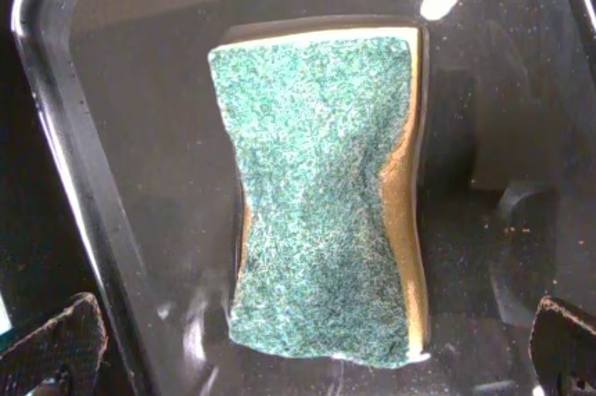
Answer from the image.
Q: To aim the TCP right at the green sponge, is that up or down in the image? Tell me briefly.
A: Up.
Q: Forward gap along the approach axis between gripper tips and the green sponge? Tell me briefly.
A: 34 millimeters.
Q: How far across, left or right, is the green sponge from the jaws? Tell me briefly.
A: About 3 millimeters right.
